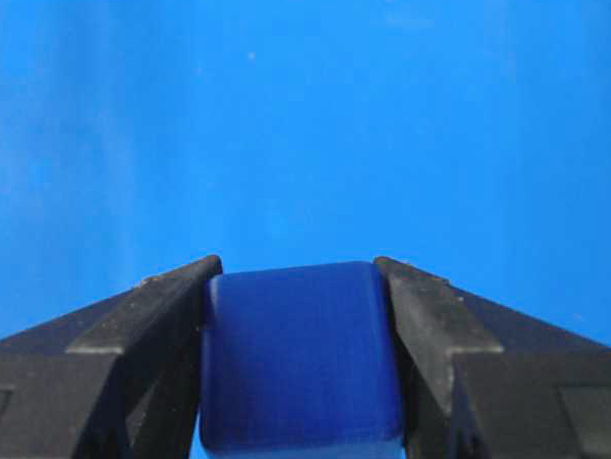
Operator: Which one is more in the foreground, the point at column 76, row 273 or the blue block at column 299, row 358?
Robot: the blue block at column 299, row 358
Operator: Of the point at column 127, row 270 and the point at column 516, row 333, which has the smaller depth?
Robot: the point at column 516, row 333
Operator: Relative to the point at column 59, row 402, how far back does the point at column 384, row 134 sit? Round it.
Robot: 33cm
Operator: How far away does the point at column 10, row 216 sit from the point where this was shot? Round it.
Robot: 38cm
Operator: How far does the point at column 67, row 30 lie from the point of view of this shot? Round it.
Robot: 41cm
Operator: If I drew a straight line from the point at column 384, row 134 to the blue block at column 299, row 358, how long would it be? Round it.
Robot: 29cm
